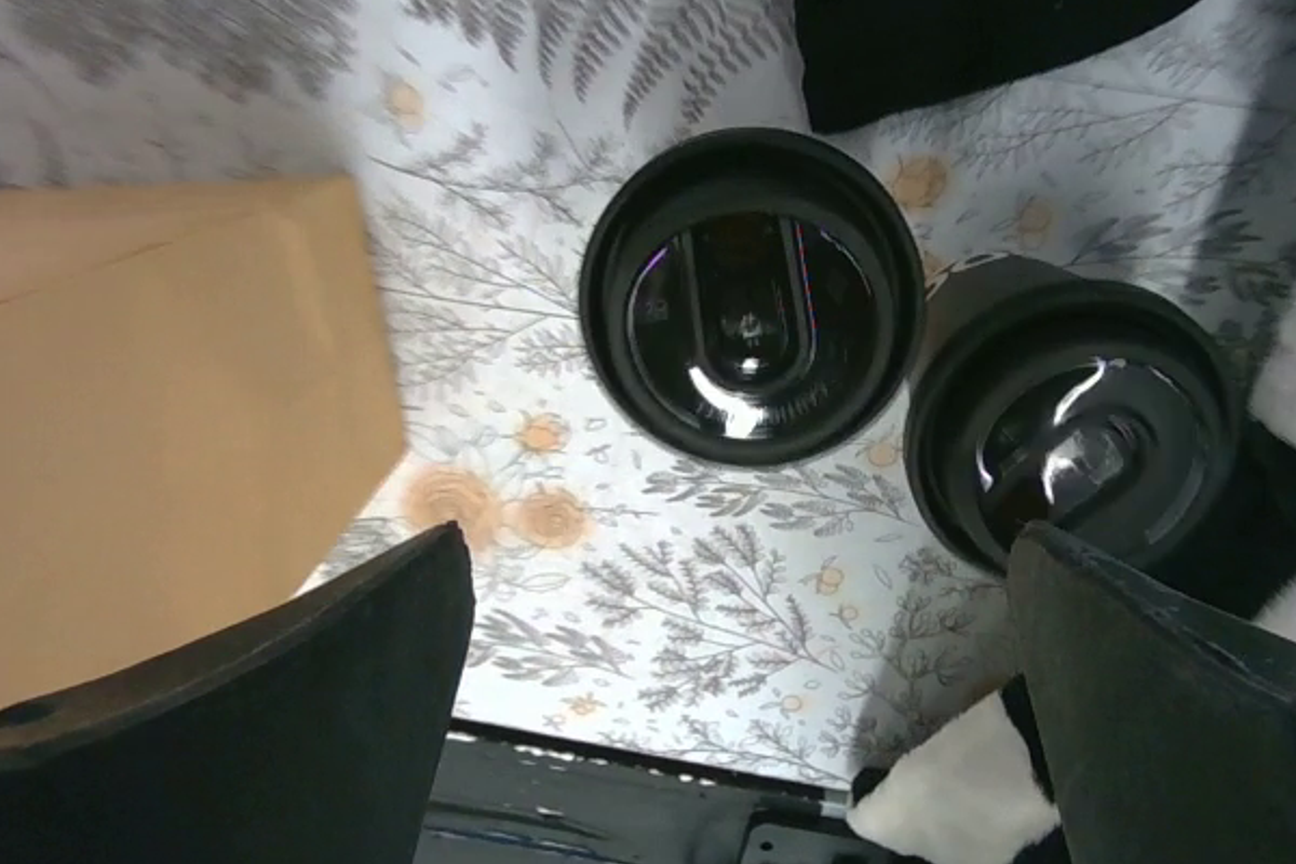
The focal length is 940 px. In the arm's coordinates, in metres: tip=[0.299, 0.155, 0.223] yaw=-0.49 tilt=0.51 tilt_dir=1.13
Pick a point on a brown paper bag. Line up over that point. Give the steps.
Brown paper bag: pixel (113, 424)
Going straight down, the gripper lands at: (752, 369)
Gap right in the picture ≈ -0.144 m
Gap up in the picture ≈ -0.002 m
Picture right, in the arm's axes = (cos(yaw), sin(yaw)) = (cos(-0.49), sin(-0.49)) = (0.882, -0.471)
Picture up, in the arm's axes = (-sin(yaw), cos(yaw)) = (0.471, 0.882)
Move = gap right × picture right + gap up × picture up = -0.144 × (0.882, -0.471) + (-0.002) × (0.471, 0.882) = (-0.128, 0.066) m
New position = tip + move = (0.299, 0.155) + (-0.128, 0.066) = (0.171, 0.221) m
Length of the move = √((-0.128)² + 0.066²) = 0.144 m
Lined up already (within 0.02 m)? 0.144 ≥ 0.02, so no
